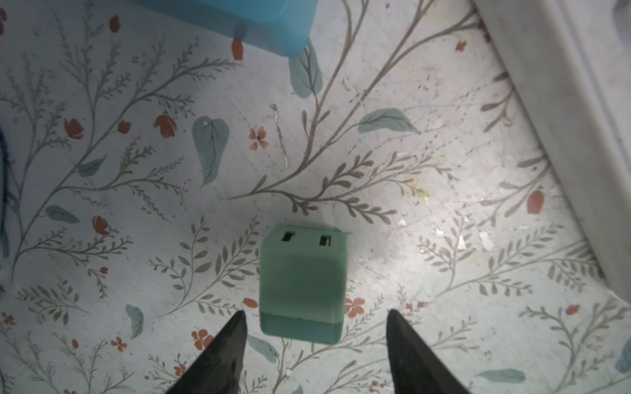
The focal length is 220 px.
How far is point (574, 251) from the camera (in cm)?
10.5
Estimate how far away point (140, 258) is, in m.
0.139
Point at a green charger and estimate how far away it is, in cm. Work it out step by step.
Position in the image: (303, 255)
Edges: (260, 281), (345, 286)
Span in pixels = sqrt((345 - 260)**2 + (286 - 281)**2) = 85 px
Real span ~ 3.9 cm
Depth = focal length * real span / span in pixels = 220 * 3.9 / 85 = 10.1 cm
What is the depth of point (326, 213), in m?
0.116
